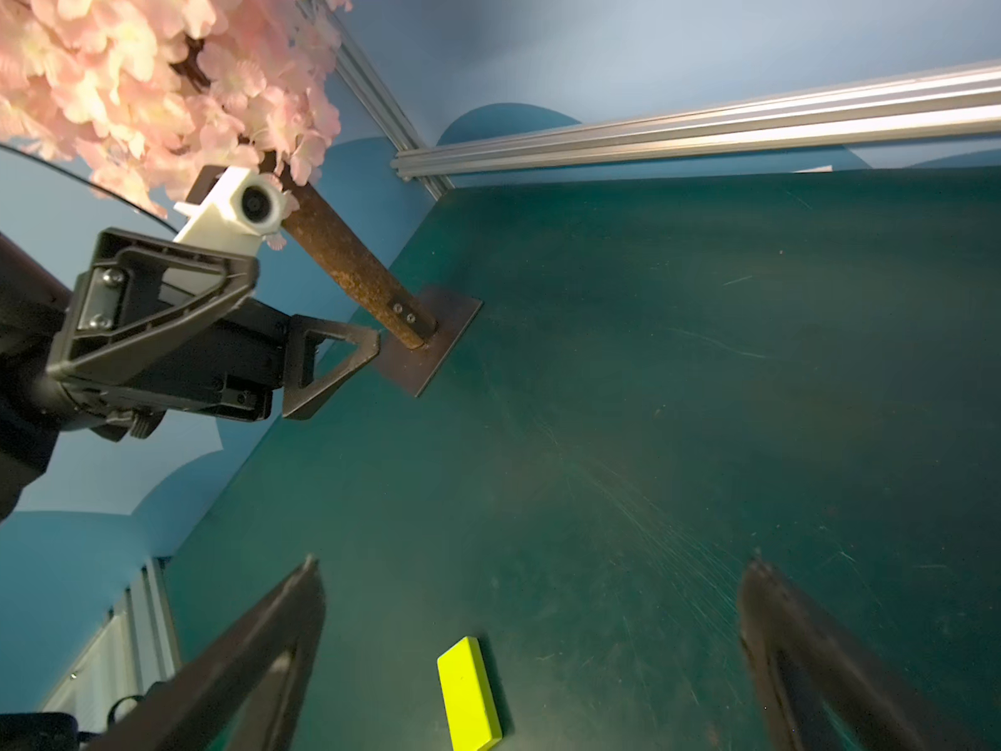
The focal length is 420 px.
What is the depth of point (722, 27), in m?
0.370
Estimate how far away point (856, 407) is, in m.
0.285
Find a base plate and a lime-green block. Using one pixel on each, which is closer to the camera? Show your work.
Base plate: pixel (429, 337), depth ≈ 56.0 cm
Lime-green block: pixel (468, 695), depth ≈ 29.7 cm
Comparison: 29.7 < 56.0
Closer: lime-green block
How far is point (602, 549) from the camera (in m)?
0.317
